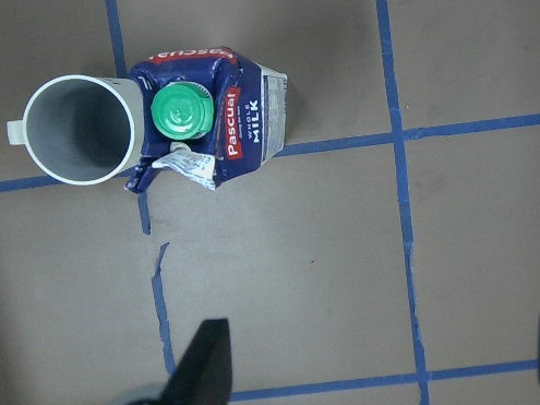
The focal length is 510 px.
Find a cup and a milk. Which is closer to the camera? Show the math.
Cup: pixel (79, 131), depth ≈ 44.8 cm
Milk: pixel (211, 115), depth ≈ 33.4 cm
Depths: 33.4 < 44.8
Closer: milk
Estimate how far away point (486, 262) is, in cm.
48.6
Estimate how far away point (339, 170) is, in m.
0.476
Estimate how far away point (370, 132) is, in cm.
47.1
